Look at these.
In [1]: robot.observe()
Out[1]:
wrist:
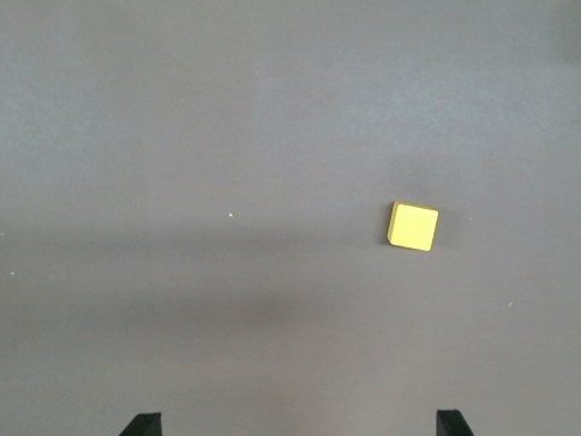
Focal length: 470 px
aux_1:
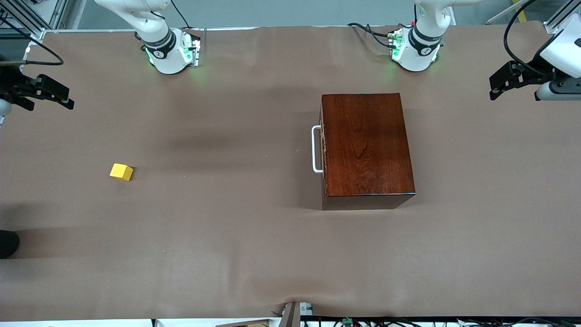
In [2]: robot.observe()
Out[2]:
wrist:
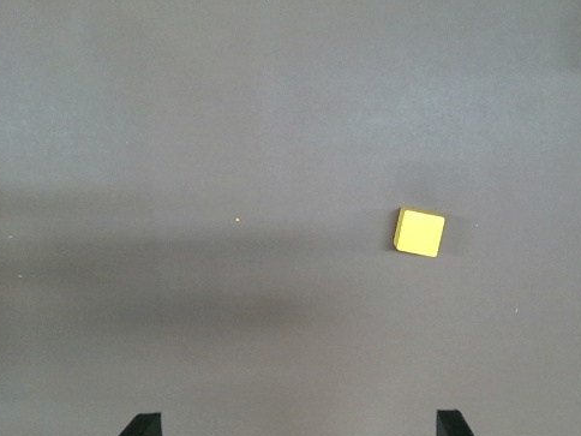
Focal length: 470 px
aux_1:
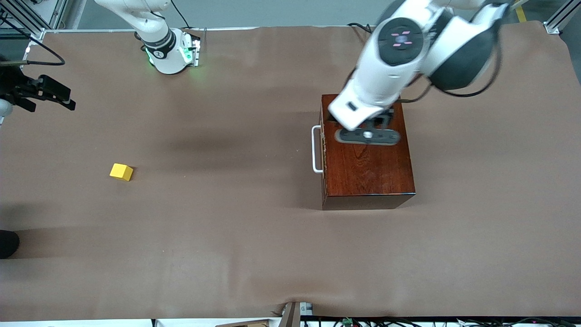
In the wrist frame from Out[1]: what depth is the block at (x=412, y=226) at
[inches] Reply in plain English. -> Its depth is about 22.1 inches.
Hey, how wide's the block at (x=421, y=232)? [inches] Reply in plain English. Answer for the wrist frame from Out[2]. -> 2.3 inches wide.
